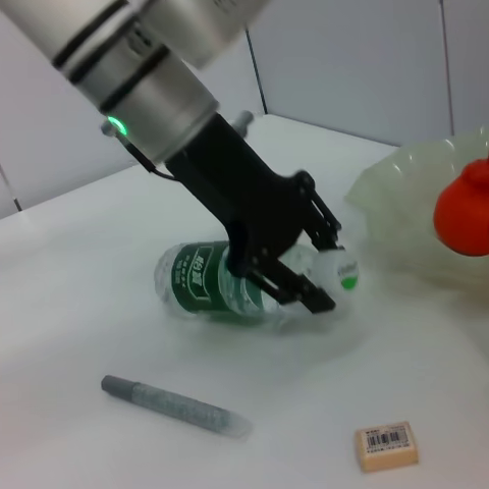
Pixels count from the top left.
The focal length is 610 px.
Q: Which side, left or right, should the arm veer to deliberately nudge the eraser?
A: Right.
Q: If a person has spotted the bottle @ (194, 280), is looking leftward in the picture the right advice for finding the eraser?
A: No.
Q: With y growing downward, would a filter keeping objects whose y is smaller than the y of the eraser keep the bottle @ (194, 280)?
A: Yes.
